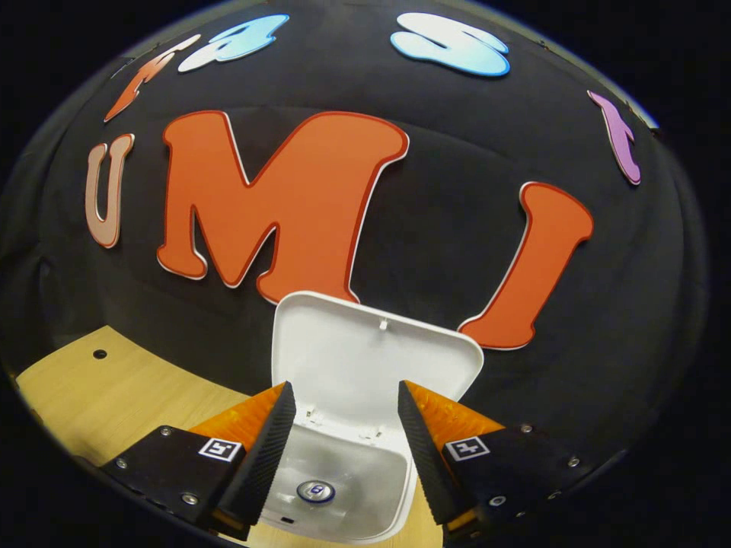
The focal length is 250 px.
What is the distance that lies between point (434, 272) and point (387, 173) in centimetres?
14.9

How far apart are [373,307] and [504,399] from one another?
384mm

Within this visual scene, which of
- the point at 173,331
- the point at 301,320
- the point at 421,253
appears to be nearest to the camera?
the point at 301,320

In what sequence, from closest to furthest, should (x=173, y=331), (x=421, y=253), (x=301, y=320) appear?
1. (x=301, y=320)
2. (x=421, y=253)
3. (x=173, y=331)

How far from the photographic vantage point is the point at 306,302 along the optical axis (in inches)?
7.49

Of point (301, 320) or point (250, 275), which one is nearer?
point (301, 320)

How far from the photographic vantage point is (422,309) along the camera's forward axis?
1.065ft

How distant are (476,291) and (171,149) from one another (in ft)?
1.639

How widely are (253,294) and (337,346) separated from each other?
0.634 feet

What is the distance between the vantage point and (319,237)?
288mm

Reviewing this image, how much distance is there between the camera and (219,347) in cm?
38.9

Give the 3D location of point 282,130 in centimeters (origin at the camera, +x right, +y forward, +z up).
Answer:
(-9.6, 23.5, 20.0)

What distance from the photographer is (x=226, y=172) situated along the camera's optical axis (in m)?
0.251

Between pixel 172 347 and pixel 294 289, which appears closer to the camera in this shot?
pixel 294 289

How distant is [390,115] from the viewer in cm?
22.8

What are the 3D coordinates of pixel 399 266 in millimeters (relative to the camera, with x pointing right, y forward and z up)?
(43, 302, 10)

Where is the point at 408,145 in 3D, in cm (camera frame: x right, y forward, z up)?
(5.2, 24.1, 16.6)

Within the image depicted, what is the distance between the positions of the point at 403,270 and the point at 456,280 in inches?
2.90

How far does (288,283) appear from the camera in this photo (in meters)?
0.316

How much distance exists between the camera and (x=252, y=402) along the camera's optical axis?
10.5 cm

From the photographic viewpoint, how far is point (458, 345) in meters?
0.170

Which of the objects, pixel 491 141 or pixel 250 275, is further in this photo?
pixel 250 275

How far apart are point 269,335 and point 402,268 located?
0.241m
